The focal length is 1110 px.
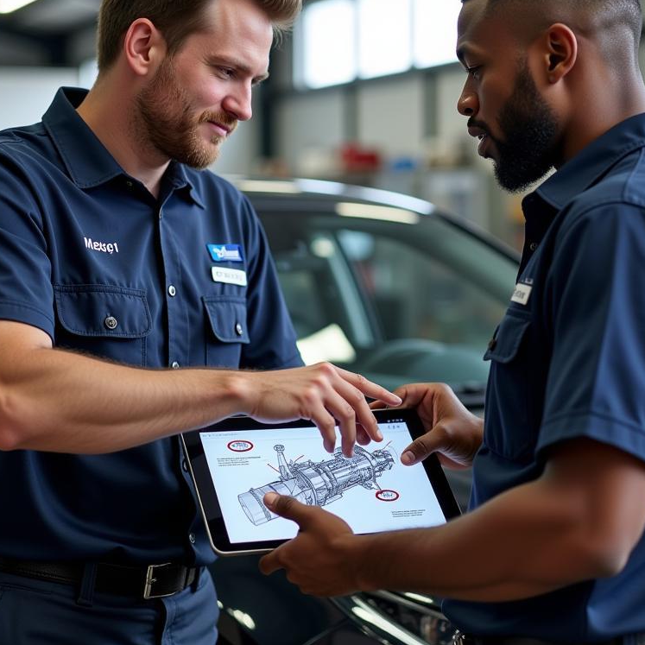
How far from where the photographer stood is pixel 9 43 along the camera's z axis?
18868mm

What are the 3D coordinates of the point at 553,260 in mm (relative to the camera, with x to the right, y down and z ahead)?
(246, -66, 1181)

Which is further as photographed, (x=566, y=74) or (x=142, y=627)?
(x=142, y=627)

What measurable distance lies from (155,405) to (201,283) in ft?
1.33

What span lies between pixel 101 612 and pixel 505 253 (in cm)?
195

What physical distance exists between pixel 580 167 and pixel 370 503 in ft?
2.00

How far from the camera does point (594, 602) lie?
3.90ft

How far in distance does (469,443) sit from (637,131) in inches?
23.7

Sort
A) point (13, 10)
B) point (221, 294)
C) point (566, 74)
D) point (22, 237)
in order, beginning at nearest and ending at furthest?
point (566, 74) → point (22, 237) → point (221, 294) → point (13, 10)

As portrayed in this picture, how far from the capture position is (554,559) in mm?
1083

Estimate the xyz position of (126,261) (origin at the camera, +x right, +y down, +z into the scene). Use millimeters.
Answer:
(-299, -94, 1703)

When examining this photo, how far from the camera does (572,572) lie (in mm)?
1085

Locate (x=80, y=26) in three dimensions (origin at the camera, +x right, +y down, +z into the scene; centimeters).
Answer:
(-398, -488, 1837)

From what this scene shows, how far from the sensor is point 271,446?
5.50ft

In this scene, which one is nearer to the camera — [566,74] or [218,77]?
[566,74]

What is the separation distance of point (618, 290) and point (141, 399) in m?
0.64

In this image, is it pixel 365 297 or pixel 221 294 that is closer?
pixel 221 294

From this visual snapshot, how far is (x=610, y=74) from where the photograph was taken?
1272 millimetres

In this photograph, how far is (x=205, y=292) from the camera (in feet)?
5.90

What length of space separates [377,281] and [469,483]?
2.51m

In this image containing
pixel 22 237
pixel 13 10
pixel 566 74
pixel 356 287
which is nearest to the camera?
pixel 566 74

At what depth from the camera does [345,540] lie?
130 cm

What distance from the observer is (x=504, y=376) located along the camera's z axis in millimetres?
1275
